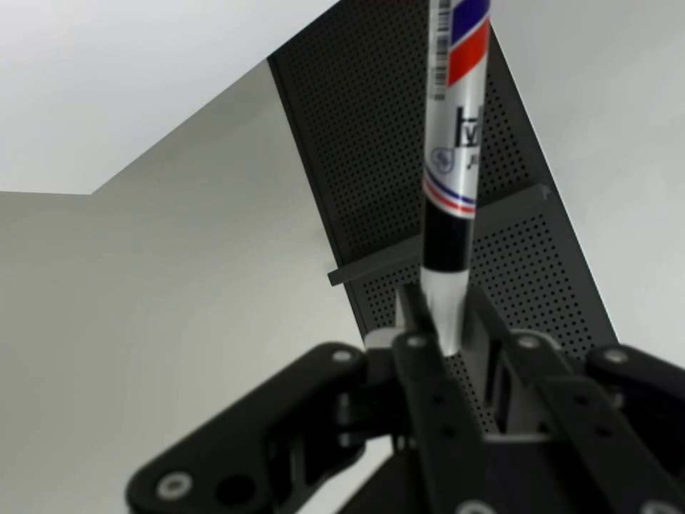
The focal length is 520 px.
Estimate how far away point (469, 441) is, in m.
0.09
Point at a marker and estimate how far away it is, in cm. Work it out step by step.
Location: (460, 23)
Edge pixels: (423, 176), (478, 178)
Size in the image = √((478 − 423)² + (178 − 176)²) = 55 px
Real size ≈ 1.5 cm
Depth = focal length × real size / size in the image = 520 × 1.5 / 55 = 14.2 cm
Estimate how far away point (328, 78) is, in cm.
74.9
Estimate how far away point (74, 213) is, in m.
1.13
